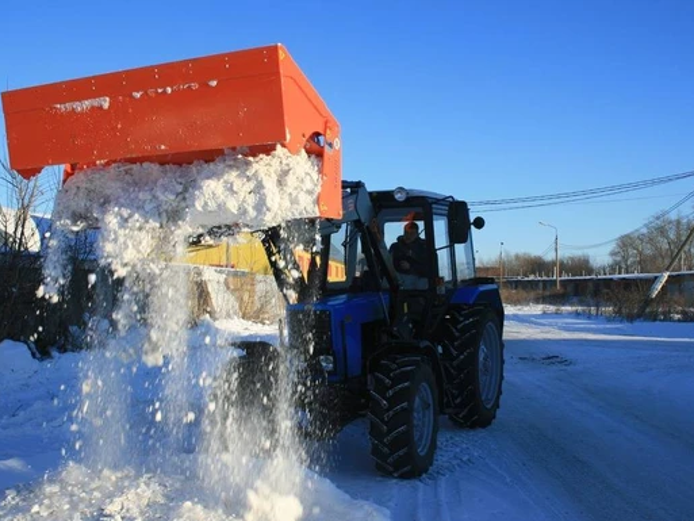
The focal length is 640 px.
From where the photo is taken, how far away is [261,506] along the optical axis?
11.4 ft

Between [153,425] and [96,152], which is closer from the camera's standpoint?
[96,152]

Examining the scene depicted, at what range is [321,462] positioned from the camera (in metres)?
5.09

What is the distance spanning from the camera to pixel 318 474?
452 centimetres

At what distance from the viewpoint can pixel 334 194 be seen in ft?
12.9

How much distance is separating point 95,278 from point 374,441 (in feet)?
7.76

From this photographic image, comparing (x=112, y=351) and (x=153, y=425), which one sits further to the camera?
(x=153, y=425)

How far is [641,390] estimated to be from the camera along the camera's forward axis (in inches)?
361

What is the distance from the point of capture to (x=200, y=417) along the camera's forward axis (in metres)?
6.05

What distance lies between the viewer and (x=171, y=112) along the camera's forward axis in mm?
3769

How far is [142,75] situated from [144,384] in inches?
238

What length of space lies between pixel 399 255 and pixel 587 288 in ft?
169

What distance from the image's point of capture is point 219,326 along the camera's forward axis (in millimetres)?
15822

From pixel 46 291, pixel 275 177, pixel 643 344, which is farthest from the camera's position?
pixel 643 344

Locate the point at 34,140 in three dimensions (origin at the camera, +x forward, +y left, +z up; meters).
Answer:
(4.04, 1.97, 0.76)

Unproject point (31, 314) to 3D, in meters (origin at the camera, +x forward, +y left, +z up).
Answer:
(10.81, 5.31, -0.91)

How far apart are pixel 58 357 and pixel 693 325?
67.6 ft

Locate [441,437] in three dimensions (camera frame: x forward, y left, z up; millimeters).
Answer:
(6019, -893, -1670)

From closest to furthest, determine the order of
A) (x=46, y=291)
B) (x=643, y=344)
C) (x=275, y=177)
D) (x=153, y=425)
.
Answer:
(x=275, y=177), (x=46, y=291), (x=153, y=425), (x=643, y=344)

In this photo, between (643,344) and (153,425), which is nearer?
(153,425)

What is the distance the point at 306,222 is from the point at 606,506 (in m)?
2.84

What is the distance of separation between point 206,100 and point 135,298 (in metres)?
1.52

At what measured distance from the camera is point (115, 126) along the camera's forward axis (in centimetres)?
388
